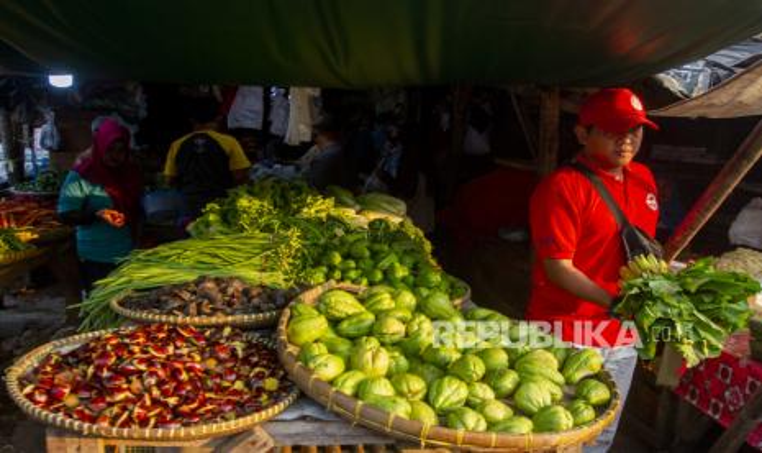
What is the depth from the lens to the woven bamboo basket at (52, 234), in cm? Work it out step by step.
Opposite edges: (33, 239), (73, 233)
True span across the view ≈ 38.8 cm
Span in pixels = √((73 − 33)² + (239 − 233)²) = 40 px
Focal length ≈ 630 px
Depth = focal length × true span / span in pixels = 630 × 38.8 / 40 = 611.1 cm
